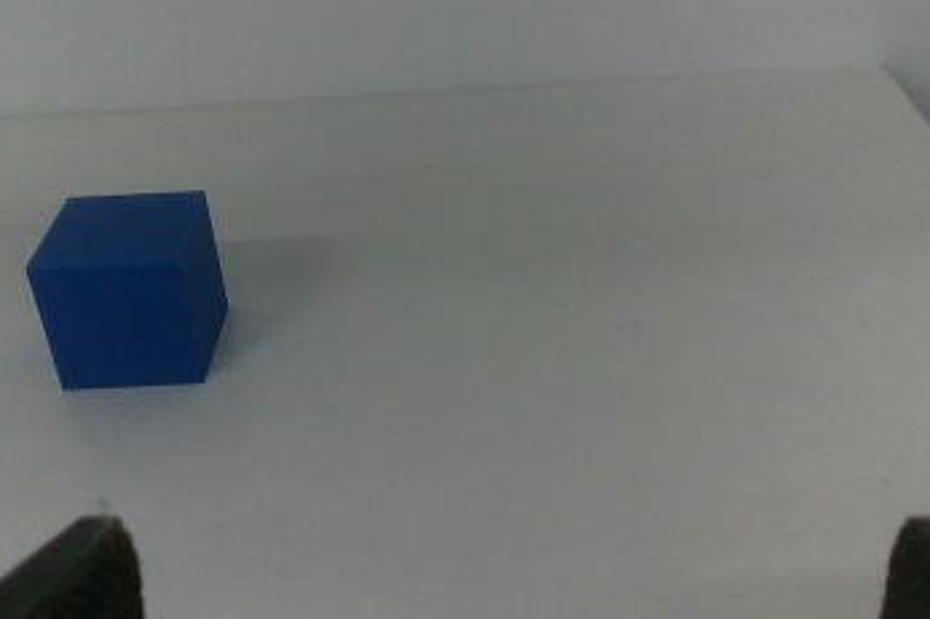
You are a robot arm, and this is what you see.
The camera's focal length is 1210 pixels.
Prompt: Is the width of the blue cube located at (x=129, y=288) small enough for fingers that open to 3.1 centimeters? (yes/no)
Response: no

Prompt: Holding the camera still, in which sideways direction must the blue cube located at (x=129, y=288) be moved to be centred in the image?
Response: right

